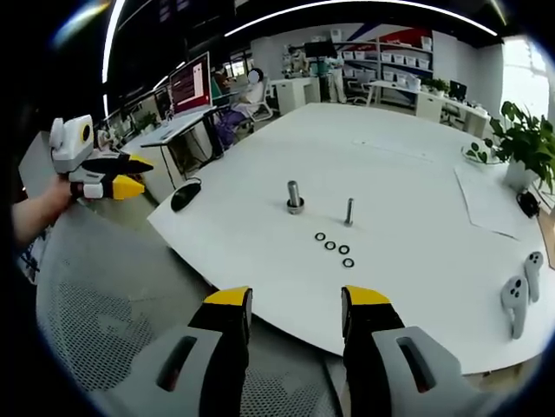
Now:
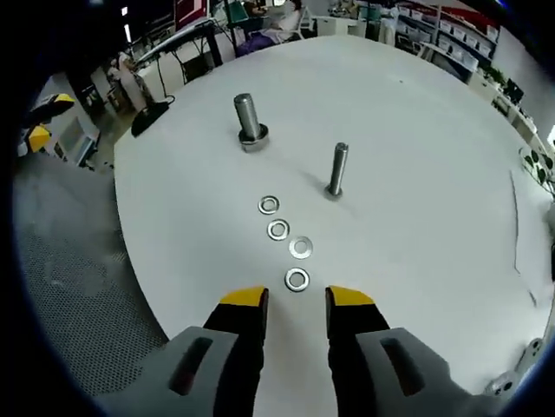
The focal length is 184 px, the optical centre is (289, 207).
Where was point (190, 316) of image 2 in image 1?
[297, 307]
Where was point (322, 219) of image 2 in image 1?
[348, 236]
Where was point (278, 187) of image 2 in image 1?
[320, 228]
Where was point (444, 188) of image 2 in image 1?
[403, 202]
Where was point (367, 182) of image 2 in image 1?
[362, 214]
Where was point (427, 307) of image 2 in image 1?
[416, 258]
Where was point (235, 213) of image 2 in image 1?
[303, 245]
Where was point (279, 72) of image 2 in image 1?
[281, 155]
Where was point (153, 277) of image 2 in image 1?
[257, 297]
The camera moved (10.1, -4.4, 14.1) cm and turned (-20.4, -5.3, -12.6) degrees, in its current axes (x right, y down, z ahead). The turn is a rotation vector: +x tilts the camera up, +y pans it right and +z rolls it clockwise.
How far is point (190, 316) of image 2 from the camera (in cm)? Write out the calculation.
Same point in image 1: (297, 307)
Lens distortion: too large to triangulate
Depth ≈ 12.4 cm
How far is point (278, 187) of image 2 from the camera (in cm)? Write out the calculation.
Same point in image 1: (320, 228)
Lens distortion: small
Corrected for the turn = (320, 228) rotated by (20.4, 5.3, 12.6) degrees = (340, 170)
Shift in x = 340 - 278 = 62 px
Pixels from centre = 340 - 289 = 51 px
Depth = (focal length * move right - pixels from centre * move ahead) / shift = (184 * 10.1 - 51 * 14.1) / 62 = (1858.4 - 719.1) / 62 = 1139.3 / 62 = 18.4 cm
